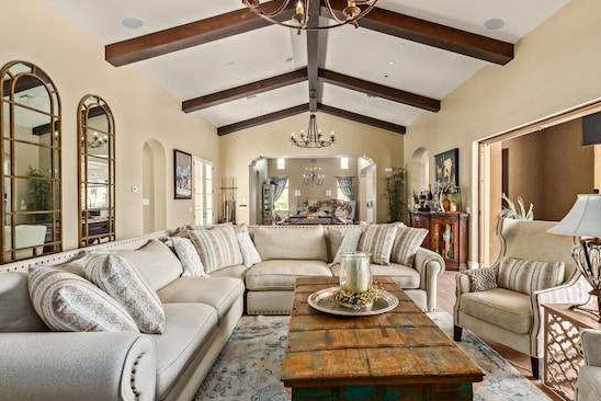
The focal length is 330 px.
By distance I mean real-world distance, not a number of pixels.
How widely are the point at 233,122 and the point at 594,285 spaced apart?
801 cm

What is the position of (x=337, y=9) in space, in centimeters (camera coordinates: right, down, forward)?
(44, -224, 386)

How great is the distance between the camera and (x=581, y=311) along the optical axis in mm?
1900

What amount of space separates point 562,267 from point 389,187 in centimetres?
651

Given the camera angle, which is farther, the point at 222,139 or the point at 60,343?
the point at 222,139

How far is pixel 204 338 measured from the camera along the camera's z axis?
2115 millimetres

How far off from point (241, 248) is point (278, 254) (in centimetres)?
47

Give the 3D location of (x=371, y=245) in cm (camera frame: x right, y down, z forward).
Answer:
(79, 50, 363)

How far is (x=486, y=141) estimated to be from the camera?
4836 millimetres

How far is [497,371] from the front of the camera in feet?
7.30

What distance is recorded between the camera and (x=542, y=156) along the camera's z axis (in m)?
7.05

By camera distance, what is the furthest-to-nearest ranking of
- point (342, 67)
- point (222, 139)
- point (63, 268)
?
point (222, 139)
point (342, 67)
point (63, 268)

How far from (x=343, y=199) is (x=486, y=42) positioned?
10138 mm

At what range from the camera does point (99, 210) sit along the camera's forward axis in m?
3.88

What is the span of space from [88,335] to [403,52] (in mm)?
4855

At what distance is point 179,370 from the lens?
171 centimetres

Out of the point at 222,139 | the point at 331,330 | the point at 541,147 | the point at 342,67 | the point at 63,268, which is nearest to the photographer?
the point at 331,330

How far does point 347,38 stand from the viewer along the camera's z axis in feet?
15.3

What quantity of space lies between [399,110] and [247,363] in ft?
21.4

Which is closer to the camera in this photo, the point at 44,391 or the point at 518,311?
the point at 44,391

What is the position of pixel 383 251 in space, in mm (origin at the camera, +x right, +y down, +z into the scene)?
(900, 552, 3555)

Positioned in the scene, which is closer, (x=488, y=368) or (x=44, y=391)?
(x=44, y=391)

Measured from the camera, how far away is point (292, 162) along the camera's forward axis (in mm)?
13879
